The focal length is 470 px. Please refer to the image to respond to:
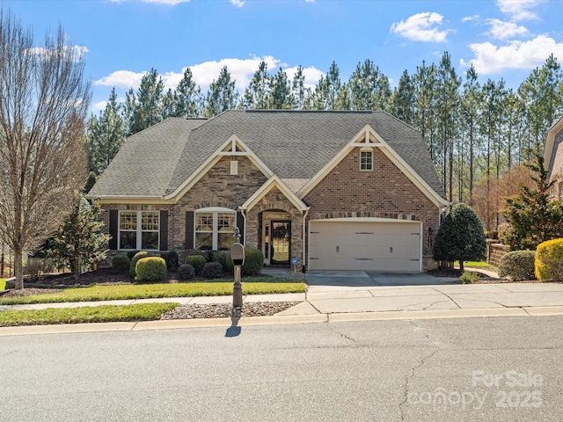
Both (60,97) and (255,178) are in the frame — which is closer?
(60,97)

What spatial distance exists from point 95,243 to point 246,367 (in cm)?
1374

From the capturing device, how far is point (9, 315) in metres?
10.6

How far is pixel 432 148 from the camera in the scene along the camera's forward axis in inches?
1860

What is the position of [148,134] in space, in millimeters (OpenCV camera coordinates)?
(-7637, -4411, 26891)

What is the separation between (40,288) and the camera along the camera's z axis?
16.0 metres

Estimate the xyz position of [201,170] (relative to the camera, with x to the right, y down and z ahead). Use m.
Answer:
(-3.39, -1.74, 20.00)

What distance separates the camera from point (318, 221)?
20.1 meters

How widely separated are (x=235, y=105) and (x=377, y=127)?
3003 centimetres

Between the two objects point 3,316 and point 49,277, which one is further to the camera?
point 49,277

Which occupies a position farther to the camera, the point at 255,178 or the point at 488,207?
the point at 488,207

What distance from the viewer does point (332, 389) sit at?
567 cm

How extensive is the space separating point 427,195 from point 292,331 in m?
13.0

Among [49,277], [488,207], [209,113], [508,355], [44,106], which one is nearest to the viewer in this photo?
[508,355]

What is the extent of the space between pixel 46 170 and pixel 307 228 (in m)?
10.2

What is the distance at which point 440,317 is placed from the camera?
9.22 m

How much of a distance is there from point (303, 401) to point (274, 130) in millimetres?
21096

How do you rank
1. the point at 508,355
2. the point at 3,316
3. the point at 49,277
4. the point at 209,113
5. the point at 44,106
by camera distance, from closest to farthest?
the point at 508,355 → the point at 3,316 → the point at 44,106 → the point at 49,277 → the point at 209,113

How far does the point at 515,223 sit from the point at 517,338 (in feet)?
35.5

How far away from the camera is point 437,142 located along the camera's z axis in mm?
47500

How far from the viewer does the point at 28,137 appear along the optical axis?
15305 mm

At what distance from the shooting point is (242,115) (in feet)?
88.2

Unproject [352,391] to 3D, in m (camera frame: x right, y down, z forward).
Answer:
(0.84, 2.15, 5.59)
